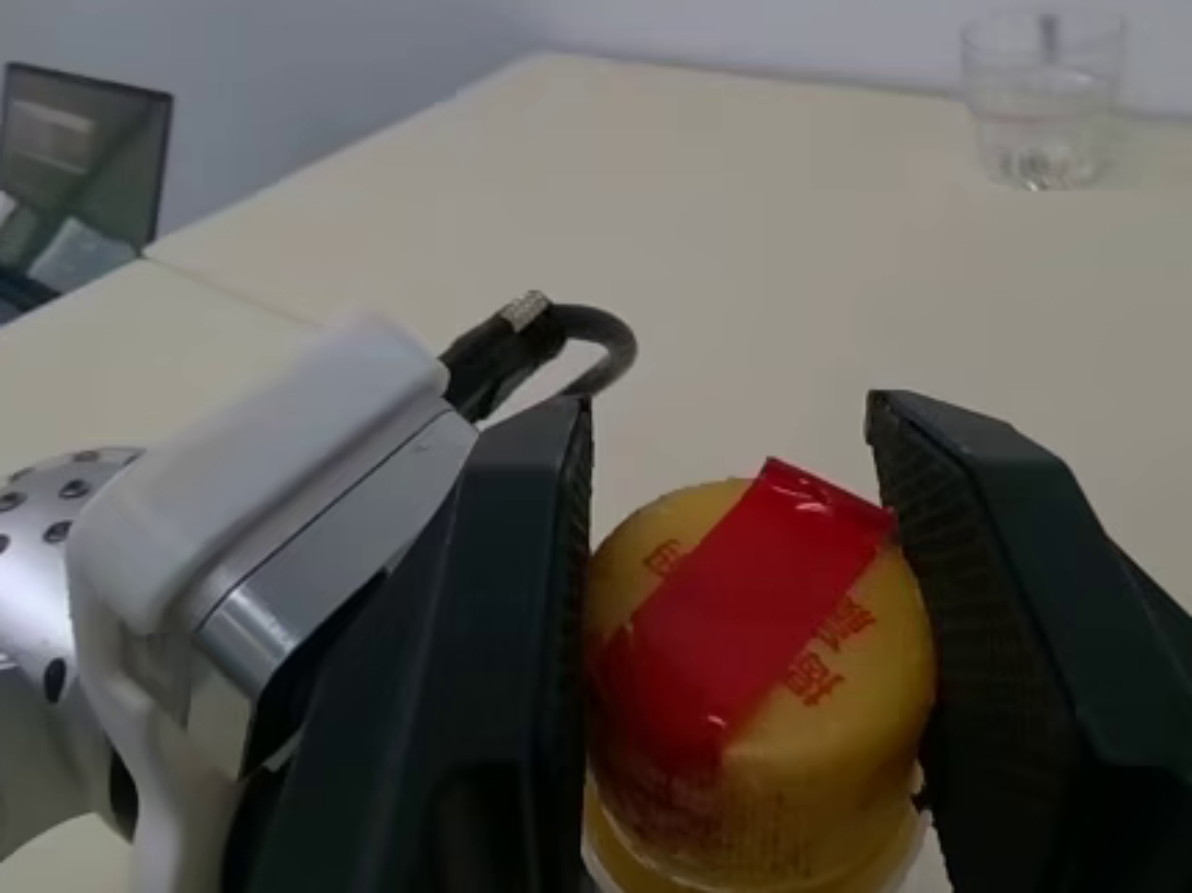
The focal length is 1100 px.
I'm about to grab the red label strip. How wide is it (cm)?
approximately 1.1 cm
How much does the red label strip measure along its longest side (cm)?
approximately 2.5 cm
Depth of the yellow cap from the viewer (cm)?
approximately 8.0 cm
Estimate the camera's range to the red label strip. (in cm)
approximately 7.9 cm
